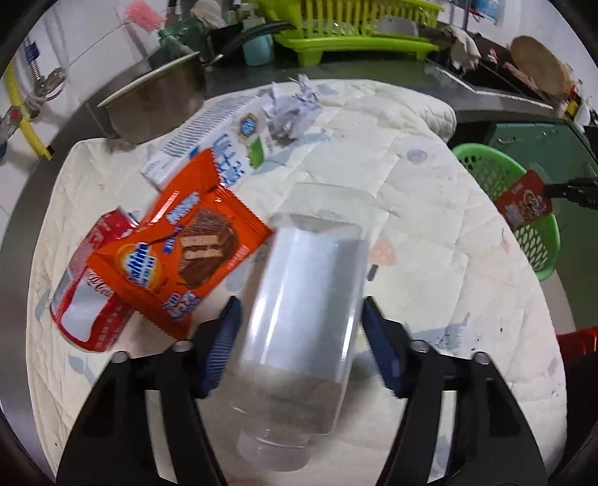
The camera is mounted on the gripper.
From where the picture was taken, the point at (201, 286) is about fourteen centimetres away.
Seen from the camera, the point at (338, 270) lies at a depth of fifteen centimetres.
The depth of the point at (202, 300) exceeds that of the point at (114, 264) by five centimetres.
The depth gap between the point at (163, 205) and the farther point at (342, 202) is seven centimetres.
